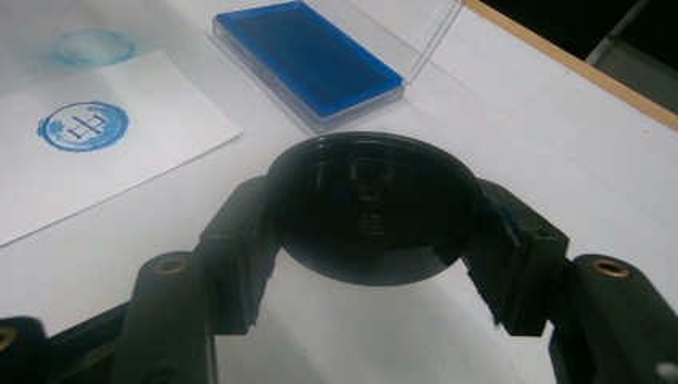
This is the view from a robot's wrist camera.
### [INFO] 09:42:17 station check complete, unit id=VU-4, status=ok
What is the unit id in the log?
VU-4

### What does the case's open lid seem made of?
Clear plastic

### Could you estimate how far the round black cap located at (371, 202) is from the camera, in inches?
3.6

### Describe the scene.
Two black gripper fingers hold a round, glossy black object above a white surface. Behind it is an open case with a blue pad inside, and to the left is a white sheet with a blue mark on it. A light brown edge runs along the upper right.

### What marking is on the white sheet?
It has a smudged blue ring with a symbol made of crossing lines inside.

